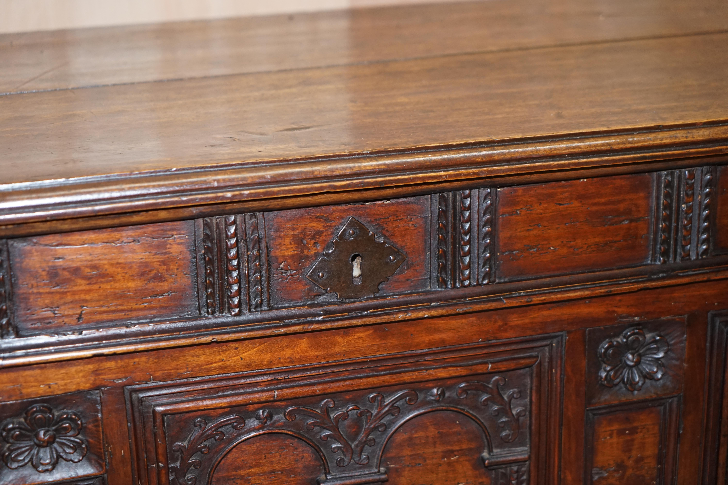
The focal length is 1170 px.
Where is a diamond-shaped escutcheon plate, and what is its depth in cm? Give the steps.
Pixel: (353, 268)
Edges: (311, 281), (394, 247)
Size in the image = sqrt((394 - 311)^2 + (281 - 247)^2) = 90 px
Physical size ≈ 8.4 cm
Distance from the camera = focal length * physical size / size in the image = 1170 * 8.4 / 90 = 109.2 cm
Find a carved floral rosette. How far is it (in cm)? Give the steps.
Pixel: (632, 358)
Edges: (599, 372), (668, 344)
Size in the image = sqrt((668 - 599)^2 + (372 - 344)^2) = 74 px
Physical size ≈ 7.7 cm
Distance from the camera = focal length * physical size / size in the image = 1170 * 7.7 / 74 = 121.7 cm
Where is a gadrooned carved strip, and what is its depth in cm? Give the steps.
Pixel: (233, 264)
Edges: (233, 215), (234, 315)
Size in the image = sqrt((234 - 233)^2 + (315 - 215)^2) = 100 px
Physical size ≈ 9.2 cm
Distance from the camera = focal length * physical size / size in the image = 1170 * 9.2 / 100 = 107.6 cm
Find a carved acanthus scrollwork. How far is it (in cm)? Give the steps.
Pixel: (343, 414)
Edges: (289, 420), (415, 401)
Size in the image = sqrt((415 - 289)^2 + (420 - 401)^2) = 127 px
Physical size ≈ 12.7 cm
Distance from the camera = focal length * physical size / size in the image = 1170 * 12.7 / 127 = 117.0 cm
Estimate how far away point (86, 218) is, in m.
1.011
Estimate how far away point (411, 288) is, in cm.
112.0
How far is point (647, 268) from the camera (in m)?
1.163
